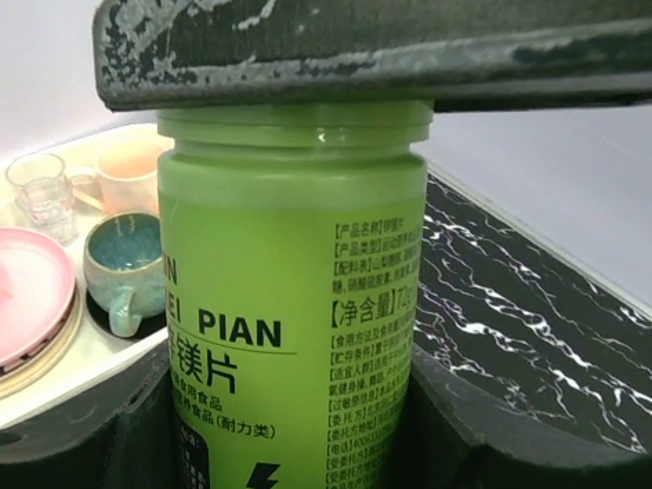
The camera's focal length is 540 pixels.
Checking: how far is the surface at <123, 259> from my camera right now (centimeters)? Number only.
55
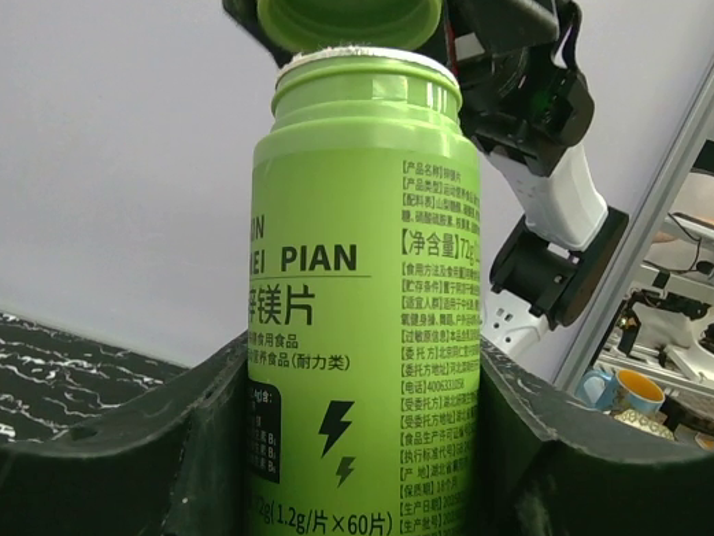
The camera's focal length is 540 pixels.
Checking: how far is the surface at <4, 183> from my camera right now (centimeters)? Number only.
80
